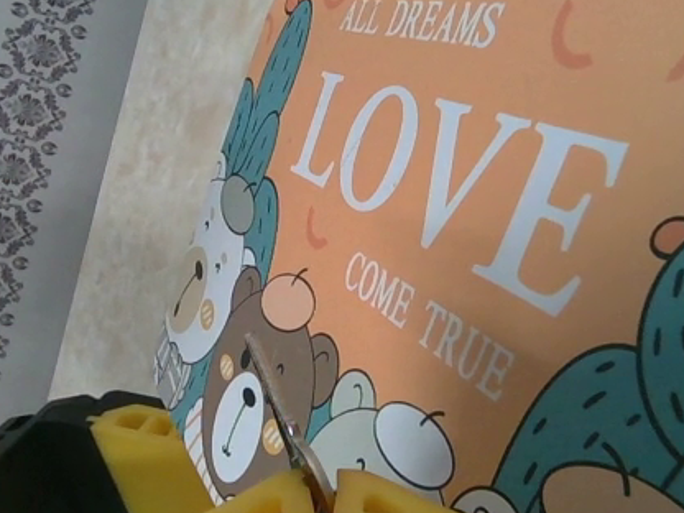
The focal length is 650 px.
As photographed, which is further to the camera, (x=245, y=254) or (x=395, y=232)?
(x=245, y=254)

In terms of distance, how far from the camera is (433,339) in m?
0.10

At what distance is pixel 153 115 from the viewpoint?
50.3cm

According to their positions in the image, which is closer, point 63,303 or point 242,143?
point 242,143

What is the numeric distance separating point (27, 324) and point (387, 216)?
63.2cm

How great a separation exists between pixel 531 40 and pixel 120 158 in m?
0.52

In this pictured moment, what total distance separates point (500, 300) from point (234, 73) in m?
0.33

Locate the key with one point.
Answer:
[280, 406]

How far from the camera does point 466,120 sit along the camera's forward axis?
0.11 meters

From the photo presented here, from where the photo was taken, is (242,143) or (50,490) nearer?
(242,143)

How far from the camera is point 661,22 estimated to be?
0.08m

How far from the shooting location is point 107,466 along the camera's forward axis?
0.22 metres

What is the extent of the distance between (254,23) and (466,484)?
338mm

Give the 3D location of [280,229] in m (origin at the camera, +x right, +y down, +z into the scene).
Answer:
(-0.014, -0.006, 0.150)

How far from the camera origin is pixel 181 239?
40.2 cm

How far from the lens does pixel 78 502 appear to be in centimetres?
22.7

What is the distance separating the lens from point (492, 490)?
89 mm

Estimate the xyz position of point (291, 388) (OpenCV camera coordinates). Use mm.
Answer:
(-11, 28, 134)
